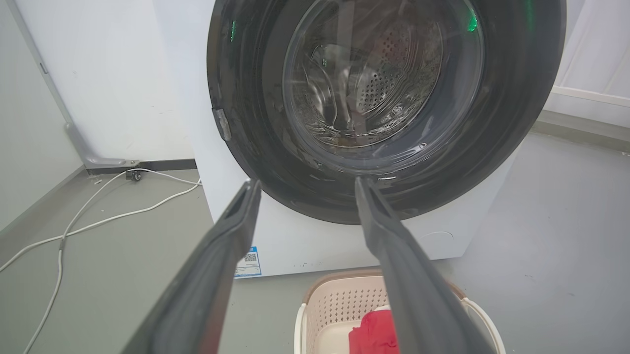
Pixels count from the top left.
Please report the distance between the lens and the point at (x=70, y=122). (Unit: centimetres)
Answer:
92.8
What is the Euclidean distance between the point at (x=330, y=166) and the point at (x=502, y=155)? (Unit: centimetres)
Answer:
29.3
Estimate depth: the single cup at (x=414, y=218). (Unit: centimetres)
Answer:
single cup not found
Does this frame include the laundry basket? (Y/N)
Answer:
Y
